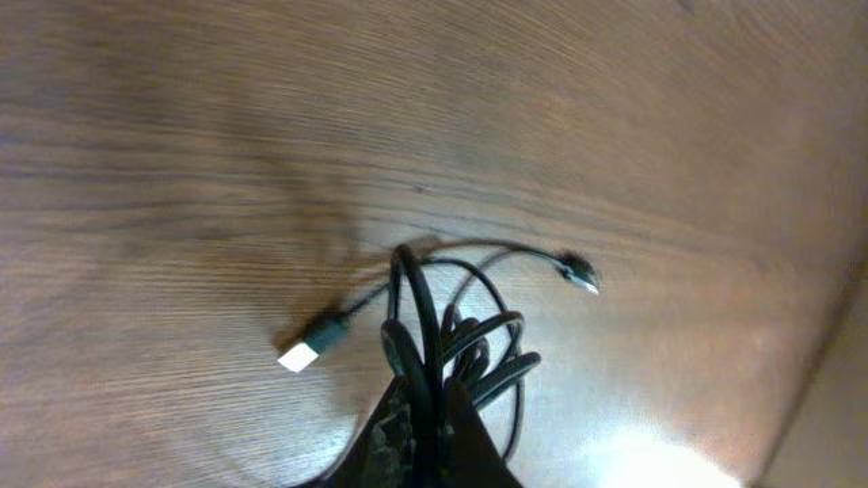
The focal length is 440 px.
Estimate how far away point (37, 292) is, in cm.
13.7
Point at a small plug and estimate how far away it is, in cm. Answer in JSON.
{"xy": [323, 334], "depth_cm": 19.6}
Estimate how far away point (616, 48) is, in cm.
23.7
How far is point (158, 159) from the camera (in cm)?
14.3
